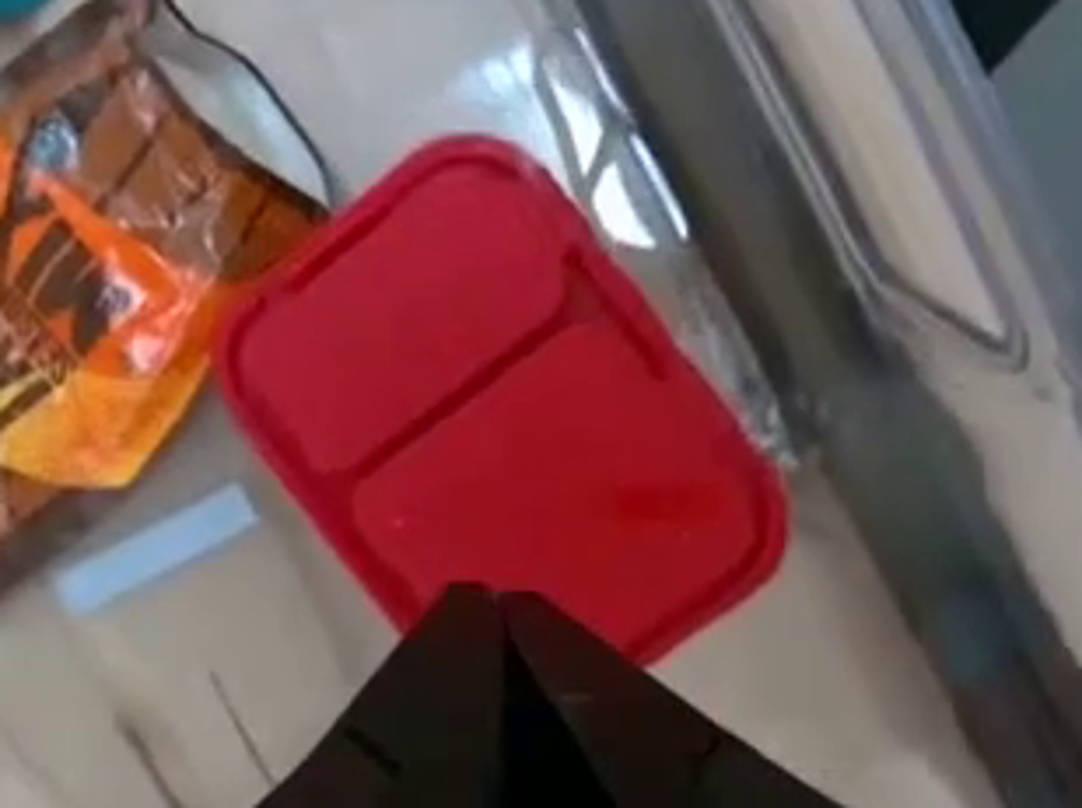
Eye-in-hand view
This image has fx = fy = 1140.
Determine which object is narrower in real life: the red box at (x=505, y=452) or the orange taco packet.
The red box

Could you work out how the red box at (x=505, y=452) must move to reach the orange taco packet at (x=19, y=299), in terms of the camera's left/right, up/down and forward/back? [inches]
Left: 3 in, then up: 1 in, then forward: 3 in

